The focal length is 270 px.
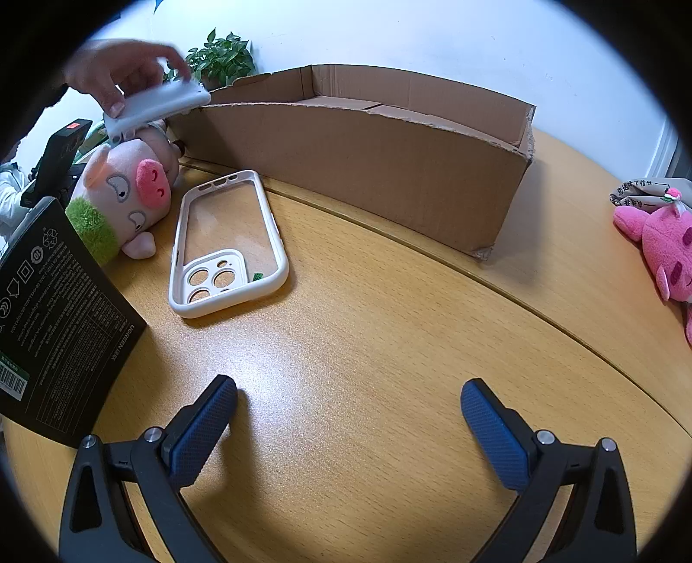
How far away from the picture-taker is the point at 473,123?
33.3 cm

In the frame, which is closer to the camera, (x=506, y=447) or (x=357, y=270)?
(x=506, y=447)

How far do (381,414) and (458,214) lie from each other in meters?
0.11

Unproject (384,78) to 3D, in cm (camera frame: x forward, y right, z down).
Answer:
(35.2, 6.6, -39.5)

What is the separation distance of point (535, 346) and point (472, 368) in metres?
0.05

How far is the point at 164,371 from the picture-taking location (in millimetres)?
113

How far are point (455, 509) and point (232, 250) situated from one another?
188 millimetres

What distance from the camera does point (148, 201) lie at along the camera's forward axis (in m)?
0.15

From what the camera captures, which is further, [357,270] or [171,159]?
[171,159]

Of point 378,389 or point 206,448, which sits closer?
point 206,448

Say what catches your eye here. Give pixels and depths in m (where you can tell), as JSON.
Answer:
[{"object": "phone case", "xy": [225, 247], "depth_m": 0.168}, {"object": "cardboard box", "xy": [368, 160], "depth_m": 0.142}, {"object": "white stand", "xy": [160, 104]}]

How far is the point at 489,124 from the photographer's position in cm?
31.7

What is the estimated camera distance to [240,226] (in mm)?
180

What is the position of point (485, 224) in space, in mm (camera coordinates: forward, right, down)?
(132, 77, -42)

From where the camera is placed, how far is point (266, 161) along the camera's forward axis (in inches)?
7.60

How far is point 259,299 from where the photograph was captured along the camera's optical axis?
14.2 cm

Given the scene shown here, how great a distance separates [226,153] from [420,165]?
193 mm

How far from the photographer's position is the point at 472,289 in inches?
5.75
